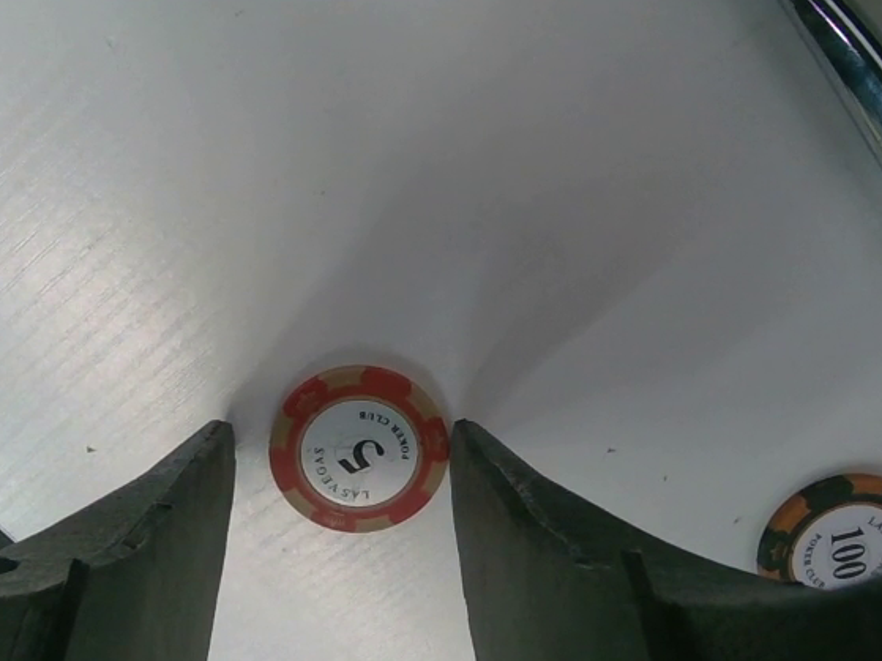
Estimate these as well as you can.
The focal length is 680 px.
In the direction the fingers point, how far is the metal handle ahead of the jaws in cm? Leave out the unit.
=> 3.6
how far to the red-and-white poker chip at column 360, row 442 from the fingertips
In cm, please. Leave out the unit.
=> 0.6
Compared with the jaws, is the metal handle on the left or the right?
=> right
